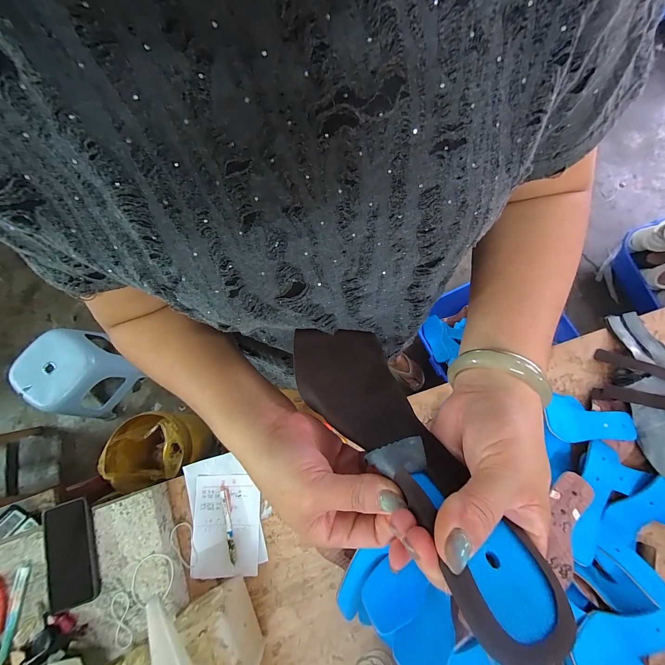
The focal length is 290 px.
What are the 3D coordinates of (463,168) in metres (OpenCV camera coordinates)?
(0.070, -0.088, 0.154)

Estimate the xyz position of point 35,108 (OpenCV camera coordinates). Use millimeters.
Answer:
(-122, -92, 118)

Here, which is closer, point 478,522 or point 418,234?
point 478,522

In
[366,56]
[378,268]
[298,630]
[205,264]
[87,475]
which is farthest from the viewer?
[87,475]

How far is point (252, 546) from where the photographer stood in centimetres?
55.6

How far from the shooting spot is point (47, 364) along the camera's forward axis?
3.435ft

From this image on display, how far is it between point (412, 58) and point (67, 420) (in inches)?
69.68

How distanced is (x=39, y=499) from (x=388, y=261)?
1118 mm

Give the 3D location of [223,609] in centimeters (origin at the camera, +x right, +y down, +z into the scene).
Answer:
(-17.2, 43.5, 45.1)

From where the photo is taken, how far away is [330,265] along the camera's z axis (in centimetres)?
18.5

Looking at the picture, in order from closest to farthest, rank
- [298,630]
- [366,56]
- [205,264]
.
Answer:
[366,56]
[205,264]
[298,630]

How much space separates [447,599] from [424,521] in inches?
18.92

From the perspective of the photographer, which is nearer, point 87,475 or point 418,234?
point 418,234

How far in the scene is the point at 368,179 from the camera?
0.16m

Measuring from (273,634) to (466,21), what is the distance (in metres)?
0.81

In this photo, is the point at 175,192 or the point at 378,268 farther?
the point at 378,268

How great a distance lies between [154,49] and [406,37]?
10.4 cm

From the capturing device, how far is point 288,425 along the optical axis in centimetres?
22.1

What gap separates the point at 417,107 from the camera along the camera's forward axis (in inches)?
5.42

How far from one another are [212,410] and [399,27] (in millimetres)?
256

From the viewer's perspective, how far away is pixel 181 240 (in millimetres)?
152

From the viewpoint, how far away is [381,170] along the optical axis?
0.15 metres

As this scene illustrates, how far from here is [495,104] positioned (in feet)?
0.46
